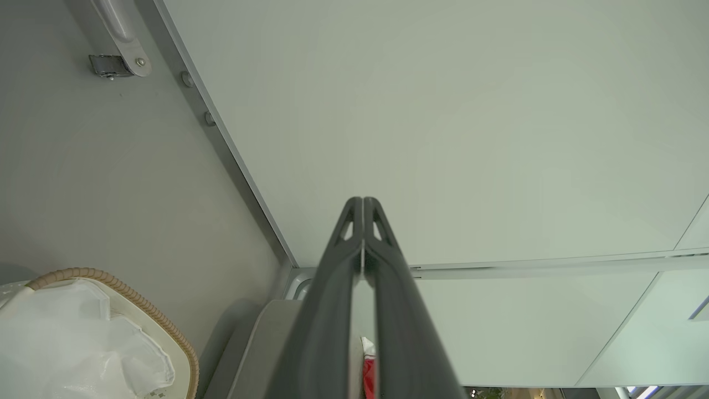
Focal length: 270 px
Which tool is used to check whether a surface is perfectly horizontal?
A spirit level
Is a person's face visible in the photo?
No, there isn't one.
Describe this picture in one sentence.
Dark gripper fingers point toward pale, smooth panels and a grey surface, with a rope-rimmed container holding white material at the lower left.
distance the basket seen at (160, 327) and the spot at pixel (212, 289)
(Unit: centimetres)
29.2 cm.
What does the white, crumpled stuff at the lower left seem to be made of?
It looks like thin plastic or fabric.
